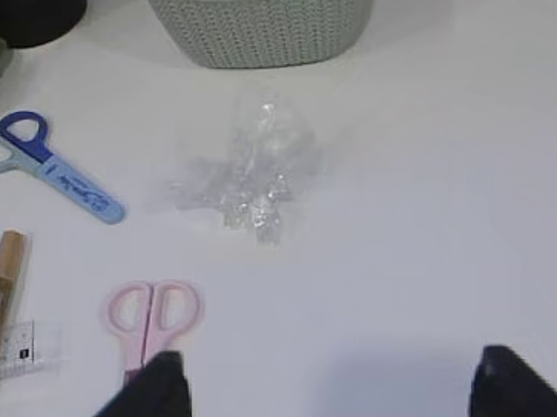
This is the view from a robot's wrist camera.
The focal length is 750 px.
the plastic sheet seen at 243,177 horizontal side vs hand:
left
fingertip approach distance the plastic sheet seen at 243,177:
35 cm
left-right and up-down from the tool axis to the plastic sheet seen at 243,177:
5 cm left, 11 cm down
